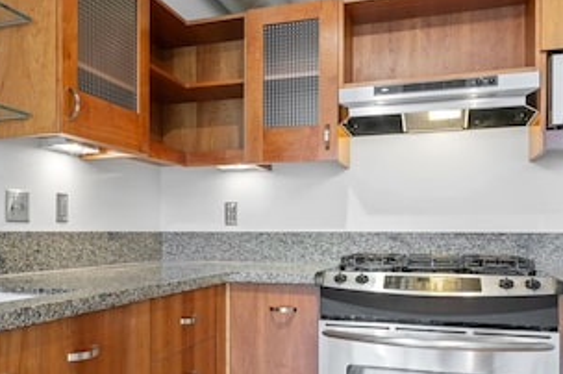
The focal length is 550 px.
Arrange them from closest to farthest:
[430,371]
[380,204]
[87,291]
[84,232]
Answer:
[87,291] → [430,371] → [84,232] → [380,204]

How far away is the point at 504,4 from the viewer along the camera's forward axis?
8.75ft

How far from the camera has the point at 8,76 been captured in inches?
69.5

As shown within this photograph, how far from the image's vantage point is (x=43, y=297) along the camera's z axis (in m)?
1.32

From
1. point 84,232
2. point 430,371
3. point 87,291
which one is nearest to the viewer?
point 87,291

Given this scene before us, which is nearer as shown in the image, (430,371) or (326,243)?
(430,371)

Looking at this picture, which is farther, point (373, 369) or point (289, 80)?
point (289, 80)

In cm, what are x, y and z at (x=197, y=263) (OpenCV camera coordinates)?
(-44, 40, 280)

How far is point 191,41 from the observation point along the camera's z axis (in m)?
2.97

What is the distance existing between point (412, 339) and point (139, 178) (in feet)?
5.13

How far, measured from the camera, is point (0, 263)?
1.82 metres

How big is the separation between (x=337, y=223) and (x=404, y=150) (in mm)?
473

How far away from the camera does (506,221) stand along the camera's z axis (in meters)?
2.62

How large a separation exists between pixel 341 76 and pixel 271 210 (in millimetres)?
786

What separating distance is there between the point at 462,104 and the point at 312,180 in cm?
84

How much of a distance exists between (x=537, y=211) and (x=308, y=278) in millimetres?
1173

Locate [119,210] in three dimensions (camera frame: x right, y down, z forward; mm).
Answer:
(-781, 115, 2604)

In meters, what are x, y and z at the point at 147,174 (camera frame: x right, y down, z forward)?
(-0.71, -0.06, 2.88)

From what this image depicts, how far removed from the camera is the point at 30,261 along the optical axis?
1.97 metres

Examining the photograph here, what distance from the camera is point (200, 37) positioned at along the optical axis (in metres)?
2.92

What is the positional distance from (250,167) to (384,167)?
66 cm

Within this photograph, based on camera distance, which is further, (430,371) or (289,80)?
(289,80)

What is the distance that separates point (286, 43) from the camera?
259 cm
